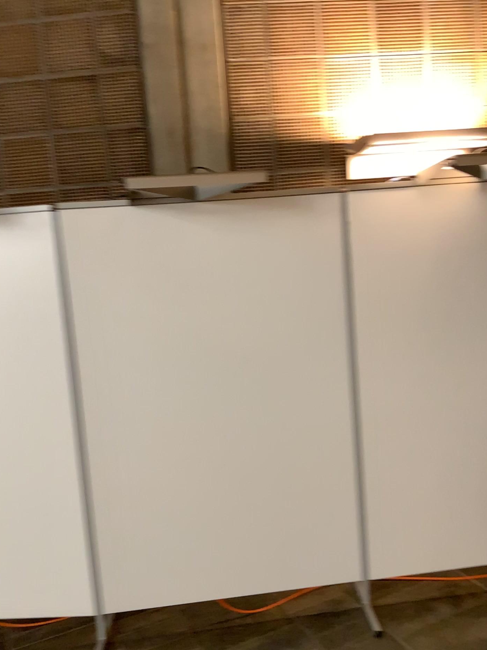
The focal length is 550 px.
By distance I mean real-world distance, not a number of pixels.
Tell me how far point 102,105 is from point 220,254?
3.07 feet

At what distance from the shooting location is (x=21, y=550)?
253cm

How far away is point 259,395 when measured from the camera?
97.7 inches

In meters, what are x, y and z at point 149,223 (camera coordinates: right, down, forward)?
(-0.40, -0.43, 2.36)

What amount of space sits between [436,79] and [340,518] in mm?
2131

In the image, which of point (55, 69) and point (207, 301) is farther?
point (55, 69)

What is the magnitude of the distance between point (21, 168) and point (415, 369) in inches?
81.9

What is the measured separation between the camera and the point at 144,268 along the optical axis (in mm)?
2378

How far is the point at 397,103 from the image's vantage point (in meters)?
2.66

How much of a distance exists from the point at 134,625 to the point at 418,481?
1492 millimetres

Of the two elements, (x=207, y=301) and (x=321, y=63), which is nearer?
(x=207, y=301)

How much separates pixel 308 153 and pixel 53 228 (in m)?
1.23

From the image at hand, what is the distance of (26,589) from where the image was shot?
2.55 metres

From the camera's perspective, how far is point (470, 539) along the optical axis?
264cm

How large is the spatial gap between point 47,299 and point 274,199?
1065mm

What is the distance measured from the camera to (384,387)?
253cm

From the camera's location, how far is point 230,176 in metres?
2.13

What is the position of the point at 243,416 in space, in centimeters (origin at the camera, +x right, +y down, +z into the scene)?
(0, 41, 249)

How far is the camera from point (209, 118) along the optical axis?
257 centimetres

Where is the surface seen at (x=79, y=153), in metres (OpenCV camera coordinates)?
(-0.78, -0.82, 2.62)
